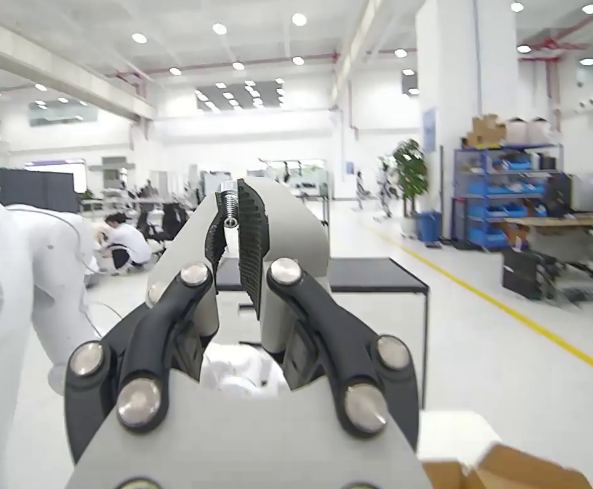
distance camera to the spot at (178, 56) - 586 centimetres
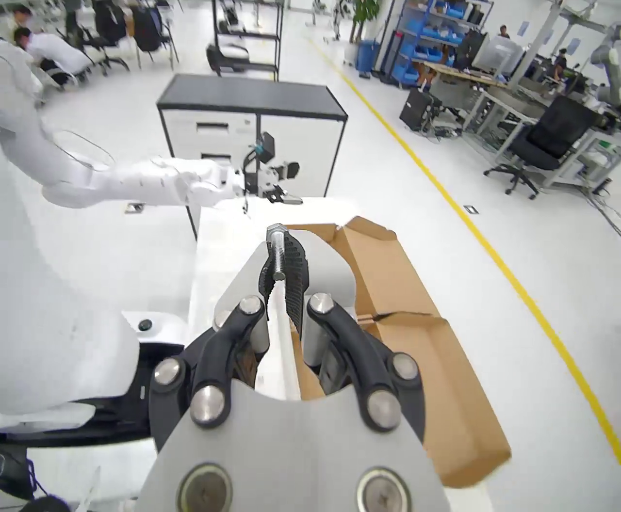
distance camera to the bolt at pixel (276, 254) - 12 centimetres
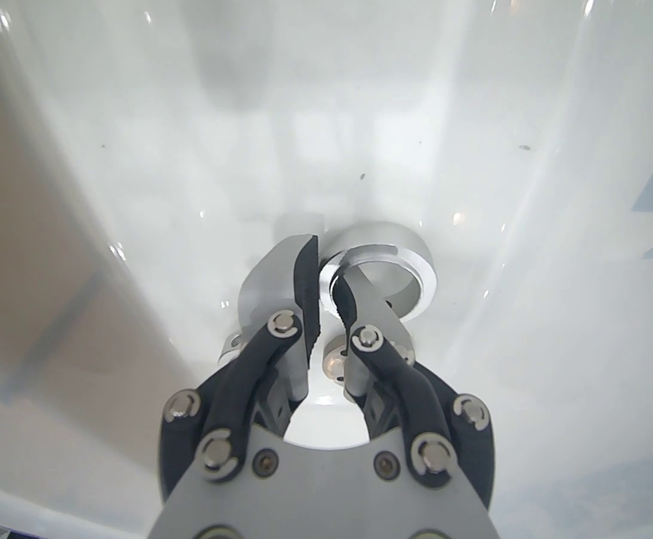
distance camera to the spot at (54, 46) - 8 centimetres
